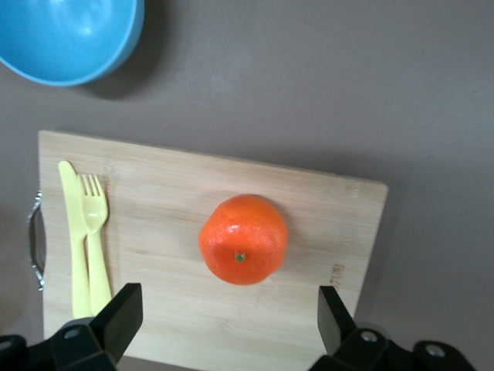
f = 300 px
the orange width across:
7.5 cm
camera range to the orange:
23.5 cm
